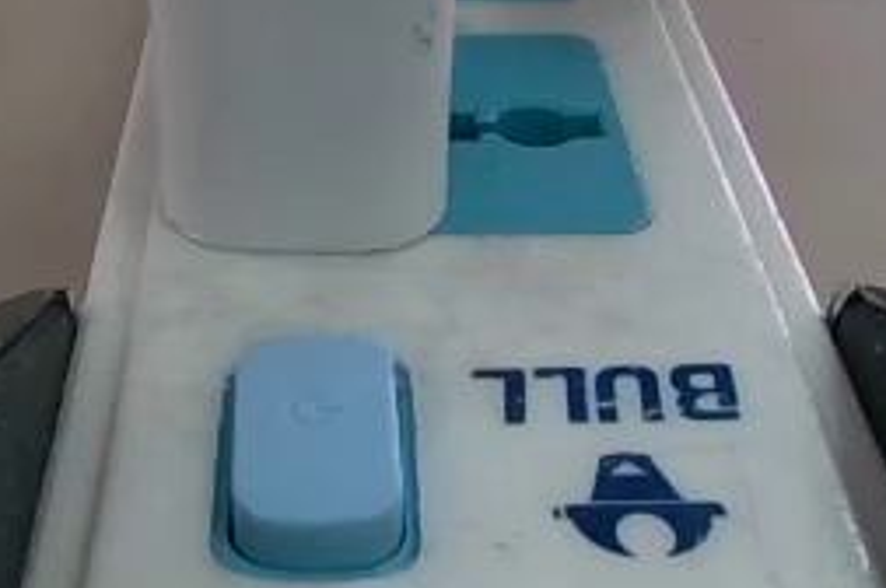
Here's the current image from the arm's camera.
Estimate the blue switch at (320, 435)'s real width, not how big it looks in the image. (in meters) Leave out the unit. 0.012
